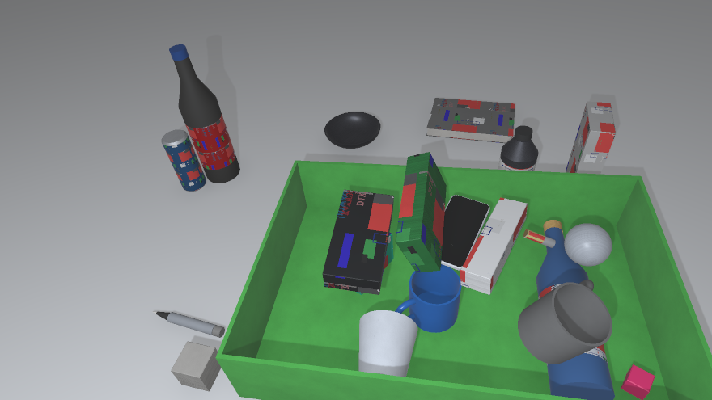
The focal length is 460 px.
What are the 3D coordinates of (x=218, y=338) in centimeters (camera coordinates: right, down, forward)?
(-22.5, 22.5, 75.4)

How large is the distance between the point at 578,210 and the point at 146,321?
0.784 metres

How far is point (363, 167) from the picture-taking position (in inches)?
33.56

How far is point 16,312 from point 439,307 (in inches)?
29.22

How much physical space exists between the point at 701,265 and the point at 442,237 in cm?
44.2

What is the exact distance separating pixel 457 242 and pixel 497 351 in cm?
17.3

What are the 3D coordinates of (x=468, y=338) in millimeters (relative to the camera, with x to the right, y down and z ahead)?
(174, 215, 714)

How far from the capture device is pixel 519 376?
0.666 m

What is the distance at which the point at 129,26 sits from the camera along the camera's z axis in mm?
1716

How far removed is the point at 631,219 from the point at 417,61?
0.775 m

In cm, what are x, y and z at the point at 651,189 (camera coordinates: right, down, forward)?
(58.1, -2.1, 91.2)

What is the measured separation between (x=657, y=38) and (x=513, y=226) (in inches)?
39.65

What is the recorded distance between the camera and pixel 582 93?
1.167 metres

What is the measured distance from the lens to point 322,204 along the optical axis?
3.084 feet

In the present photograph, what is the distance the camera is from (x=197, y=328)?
2.477 feet

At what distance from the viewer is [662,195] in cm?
89.9

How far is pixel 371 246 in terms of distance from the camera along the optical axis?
721mm

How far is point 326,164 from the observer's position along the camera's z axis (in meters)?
0.862
